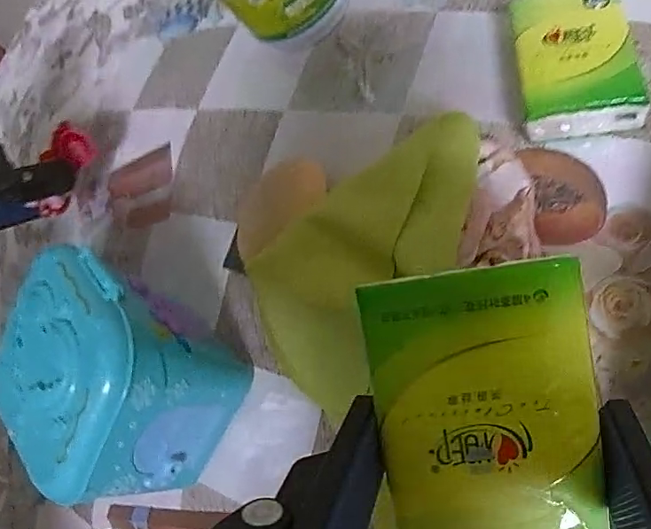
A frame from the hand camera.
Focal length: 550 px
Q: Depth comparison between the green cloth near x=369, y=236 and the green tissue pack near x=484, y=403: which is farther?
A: the green cloth
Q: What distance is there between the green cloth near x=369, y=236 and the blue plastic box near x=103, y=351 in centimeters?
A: ~10.0cm
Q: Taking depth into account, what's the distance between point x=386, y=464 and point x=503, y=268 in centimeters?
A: ~4.7cm
